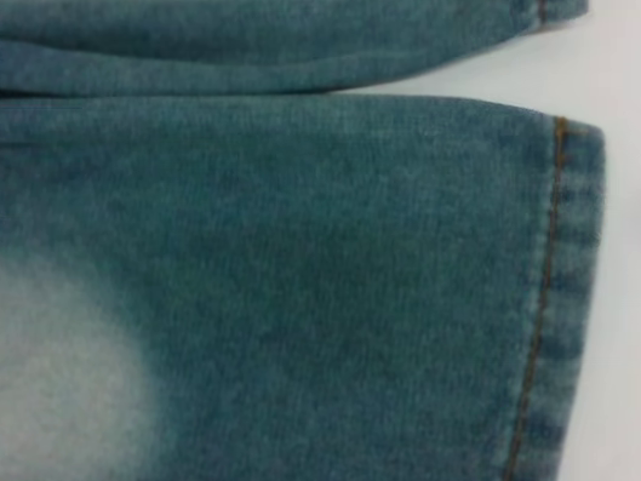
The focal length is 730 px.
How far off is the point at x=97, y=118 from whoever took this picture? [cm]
About 26.5 cm from the camera.
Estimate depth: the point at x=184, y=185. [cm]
Maybe 25.9 cm.
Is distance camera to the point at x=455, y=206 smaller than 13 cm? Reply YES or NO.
NO
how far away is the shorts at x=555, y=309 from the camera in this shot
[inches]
Somewhere near 8.7 in.
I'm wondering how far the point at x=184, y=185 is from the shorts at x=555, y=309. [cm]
~13.0 cm
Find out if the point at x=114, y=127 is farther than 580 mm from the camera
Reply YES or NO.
NO
